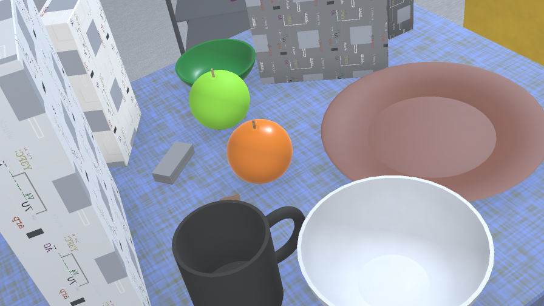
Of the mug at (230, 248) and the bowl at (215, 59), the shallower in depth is the mug.
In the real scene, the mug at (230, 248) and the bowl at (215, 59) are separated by 0.33 m, point to point.
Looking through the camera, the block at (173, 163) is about 0.63 m away.
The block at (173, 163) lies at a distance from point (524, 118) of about 0.36 m.
